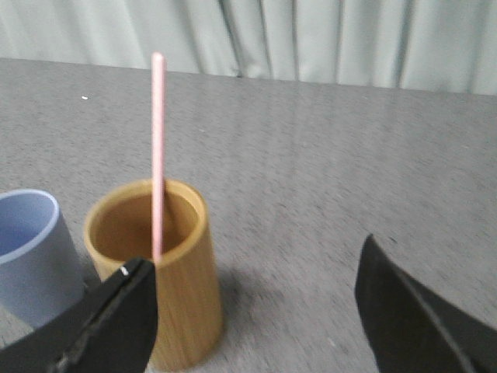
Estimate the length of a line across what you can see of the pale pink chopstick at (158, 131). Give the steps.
Real size ≈ 13.8 cm
Endpoints: (158, 53), (158, 262)
Apparent size = 262 - 53 = 209 px
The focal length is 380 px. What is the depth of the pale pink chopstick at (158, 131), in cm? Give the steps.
Distance = focal length × real size / apparent size = 380 × 13.8 / 209 = 25.1 cm
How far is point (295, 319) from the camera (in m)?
0.336
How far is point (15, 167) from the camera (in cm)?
53.9
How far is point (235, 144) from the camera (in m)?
0.560
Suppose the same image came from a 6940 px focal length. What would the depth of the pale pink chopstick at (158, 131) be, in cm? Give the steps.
Distance = focal length × real size / apparent size = 6940 × 13.8 / 209 = 458.2 cm
